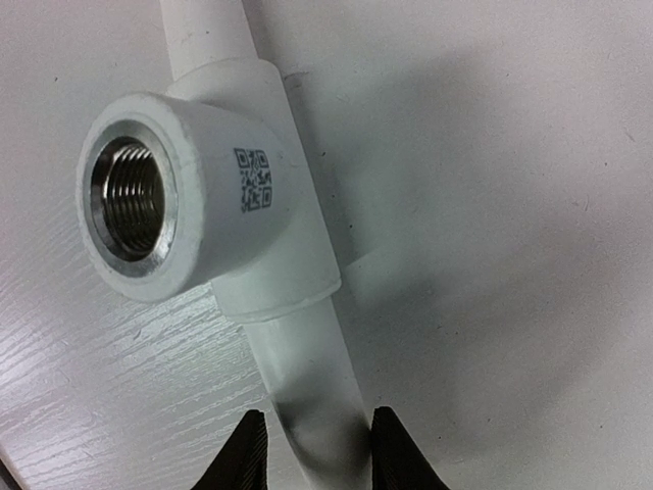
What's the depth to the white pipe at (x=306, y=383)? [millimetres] 84 millimetres
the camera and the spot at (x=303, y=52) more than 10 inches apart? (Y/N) N
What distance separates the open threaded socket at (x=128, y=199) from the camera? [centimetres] 5.7 centimetres
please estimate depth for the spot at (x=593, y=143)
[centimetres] 10.5 centimetres
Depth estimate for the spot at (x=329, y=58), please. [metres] 0.105 metres
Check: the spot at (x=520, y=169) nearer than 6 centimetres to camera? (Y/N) N
